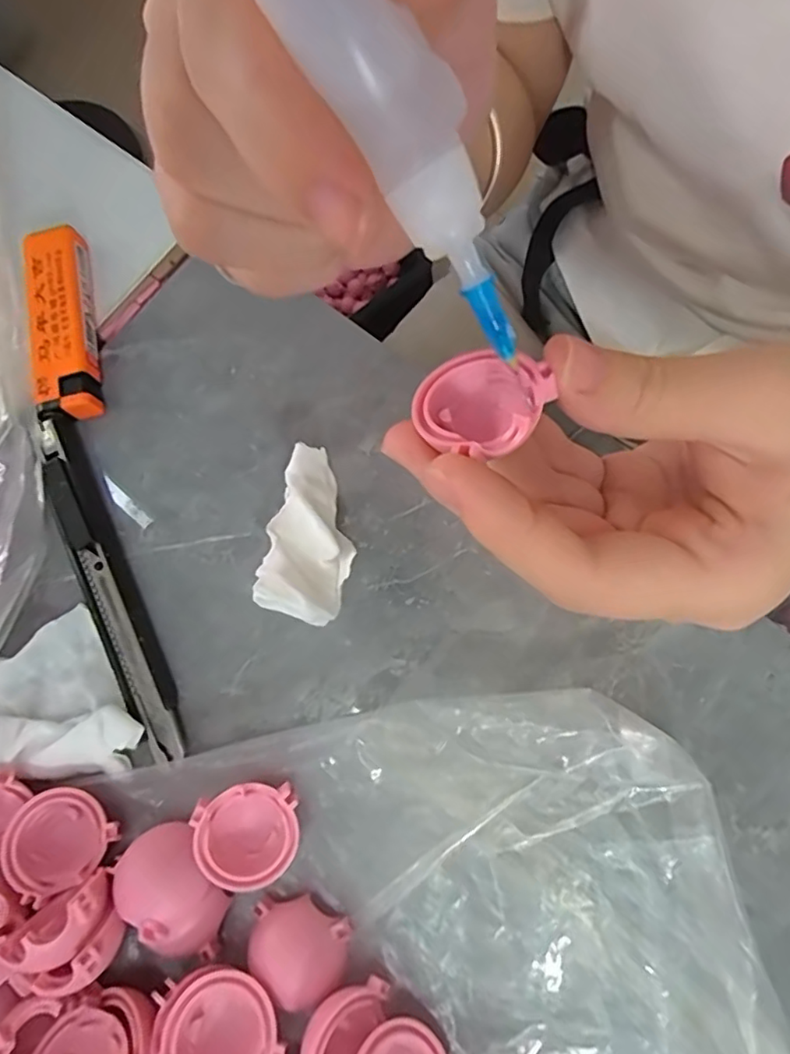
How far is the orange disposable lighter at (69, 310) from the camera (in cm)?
23.3
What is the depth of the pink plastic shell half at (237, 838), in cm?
17.9
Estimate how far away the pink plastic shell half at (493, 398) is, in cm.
13.6
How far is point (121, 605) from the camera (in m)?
0.198
